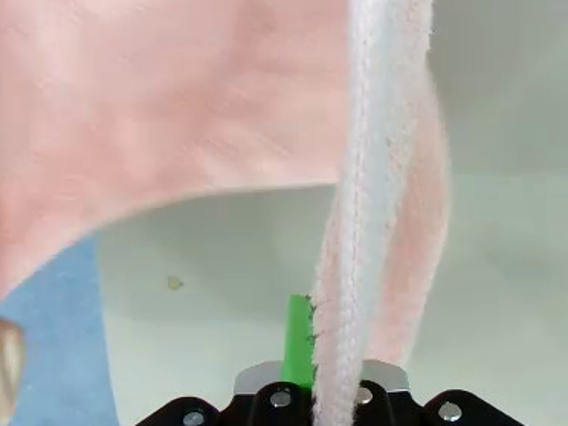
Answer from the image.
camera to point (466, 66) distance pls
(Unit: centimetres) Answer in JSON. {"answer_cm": 42.8}
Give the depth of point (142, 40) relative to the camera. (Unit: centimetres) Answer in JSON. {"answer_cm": 41.8}
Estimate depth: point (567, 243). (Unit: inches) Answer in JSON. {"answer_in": 17.6}
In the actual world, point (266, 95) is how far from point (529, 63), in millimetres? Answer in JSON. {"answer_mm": 218}
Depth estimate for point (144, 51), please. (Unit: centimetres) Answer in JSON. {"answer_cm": 42.2}
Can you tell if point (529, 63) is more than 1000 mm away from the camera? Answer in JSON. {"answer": false}
